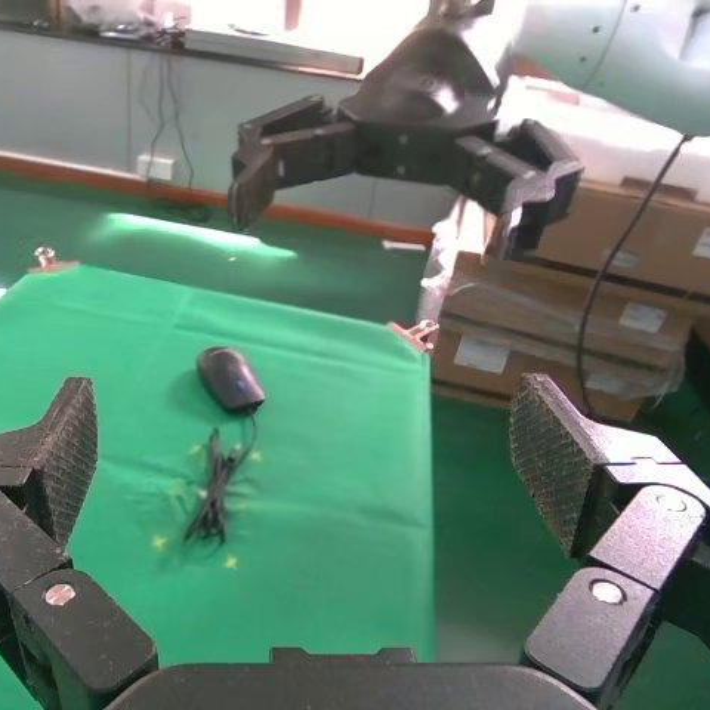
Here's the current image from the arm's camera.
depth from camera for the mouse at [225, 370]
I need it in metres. Close to 0.74 m.
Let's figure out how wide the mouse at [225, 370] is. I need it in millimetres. I'd say 54 mm.
